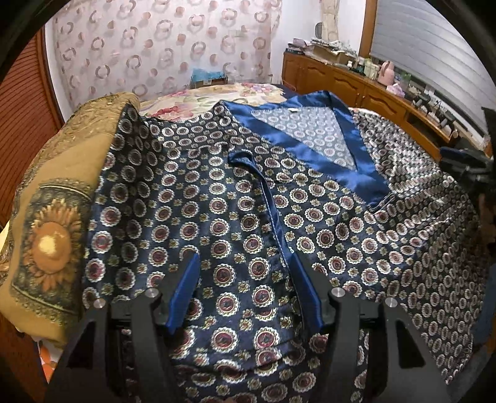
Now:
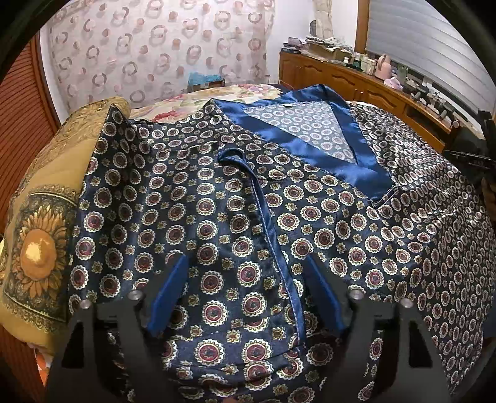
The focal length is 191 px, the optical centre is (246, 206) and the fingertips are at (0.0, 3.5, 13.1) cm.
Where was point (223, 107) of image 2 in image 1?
[232, 109]
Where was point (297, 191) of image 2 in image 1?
[302, 194]
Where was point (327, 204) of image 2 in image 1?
[329, 207]
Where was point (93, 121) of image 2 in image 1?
[104, 116]
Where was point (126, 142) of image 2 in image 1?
[140, 139]
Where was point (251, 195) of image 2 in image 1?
[261, 196]
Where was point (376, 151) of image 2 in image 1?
[375, 158]
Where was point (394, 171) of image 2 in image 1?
[392, 179]
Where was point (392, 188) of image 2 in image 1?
[389, 195]
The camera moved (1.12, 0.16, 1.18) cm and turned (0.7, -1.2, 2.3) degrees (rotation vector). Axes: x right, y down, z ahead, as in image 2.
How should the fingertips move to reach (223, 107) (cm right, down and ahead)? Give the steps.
Match in image 1: (232, 109)
Lens distortion: too large to triangulate
Depth by eye ≈ 23.5 cm
Right of the camera ≈ -3.1 cm
Down from the camera ≈ -13.5 cm
Offset = (right, down, depth) - fingertips = (-3.1, -13.5, 23.5) - (0.0, 3.5, 13.1) = (-3.1, -17.0, 10.4) cm
Would closing now pinch that exact spot? no
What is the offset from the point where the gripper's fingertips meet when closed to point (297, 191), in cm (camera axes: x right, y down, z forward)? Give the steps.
Match in image 1: (302, 194)
Lens distortion: small
With the camera's turn undone = (302, 194) rotated by (-0.7, 1.2, -2.3) degrees = (306, 194)
Parallax in x = 306 - 297 = 9 px, too small to triangulate
Depth by eye ≈ 15.3 cm
Right of the camera ≈ 4.3 cm
Down from the camera ≈ -1.2 cm
Offset = (right, down, depth) - fingertips = (4.3, -1.2, 15.3) - (0.0, 3.5, 13.1) = (4.3, -4.7, 2.2) cm
Would closing now pinch that exact spot? no
